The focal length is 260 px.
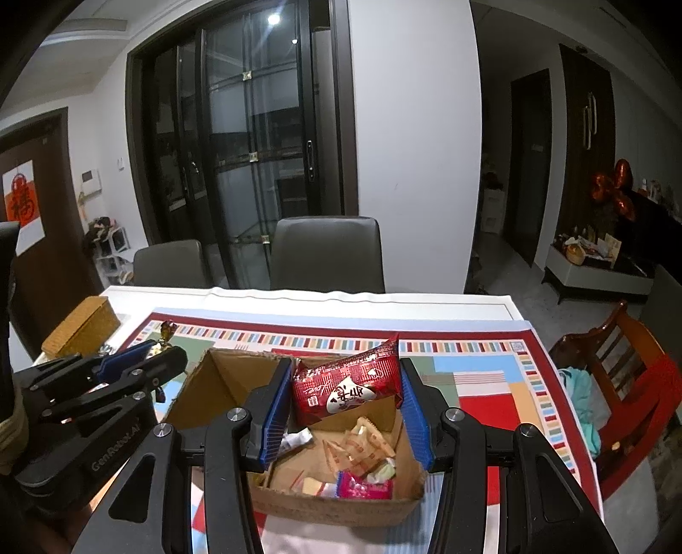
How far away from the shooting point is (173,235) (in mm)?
1765

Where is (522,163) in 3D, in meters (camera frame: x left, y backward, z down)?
(-2.059, -2.267, -1.511)

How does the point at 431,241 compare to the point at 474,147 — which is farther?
the point at 431,241

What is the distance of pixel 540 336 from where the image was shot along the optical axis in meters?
1.425

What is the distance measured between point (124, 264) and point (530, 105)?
13.606 ft

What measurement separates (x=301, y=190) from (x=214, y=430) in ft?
4.762

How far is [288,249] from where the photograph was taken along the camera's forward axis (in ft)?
2.908

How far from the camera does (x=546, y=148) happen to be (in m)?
1.698

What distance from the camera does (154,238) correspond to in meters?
1.592

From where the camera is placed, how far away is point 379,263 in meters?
0.843

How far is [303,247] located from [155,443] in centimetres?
85.3

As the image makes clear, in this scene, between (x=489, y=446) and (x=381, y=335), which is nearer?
(x=489, y=446)

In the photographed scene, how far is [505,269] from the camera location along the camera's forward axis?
223.8cm

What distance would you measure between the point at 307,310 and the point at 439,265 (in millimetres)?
974

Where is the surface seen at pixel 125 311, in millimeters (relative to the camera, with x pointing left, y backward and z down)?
(711, -632, 59)

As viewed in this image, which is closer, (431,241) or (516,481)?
(516,481)

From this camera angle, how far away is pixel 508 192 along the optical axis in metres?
2.632

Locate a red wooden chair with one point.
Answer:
(627, 362)
